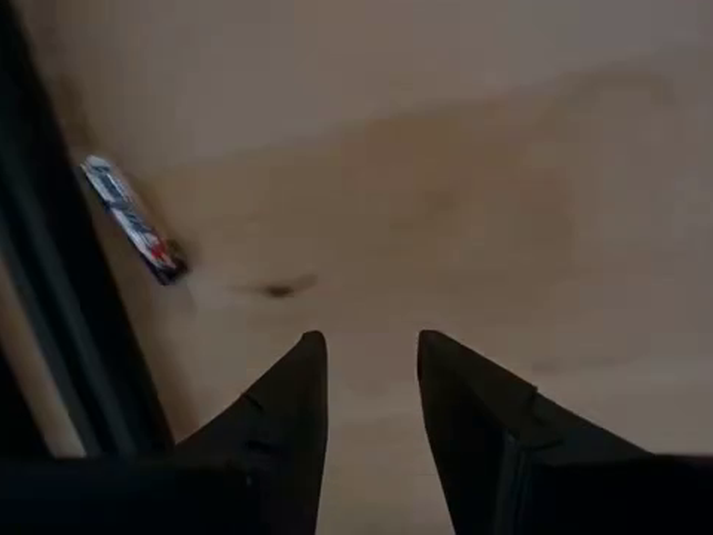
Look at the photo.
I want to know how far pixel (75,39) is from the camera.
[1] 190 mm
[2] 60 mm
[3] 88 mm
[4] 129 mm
4
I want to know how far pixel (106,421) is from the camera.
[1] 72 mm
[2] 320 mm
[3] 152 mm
3
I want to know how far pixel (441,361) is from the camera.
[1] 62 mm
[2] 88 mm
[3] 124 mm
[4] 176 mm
2
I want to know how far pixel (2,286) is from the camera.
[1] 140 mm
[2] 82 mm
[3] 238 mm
1
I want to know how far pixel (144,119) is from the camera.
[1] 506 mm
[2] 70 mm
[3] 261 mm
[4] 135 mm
4
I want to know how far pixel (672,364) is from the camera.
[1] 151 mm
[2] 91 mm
1
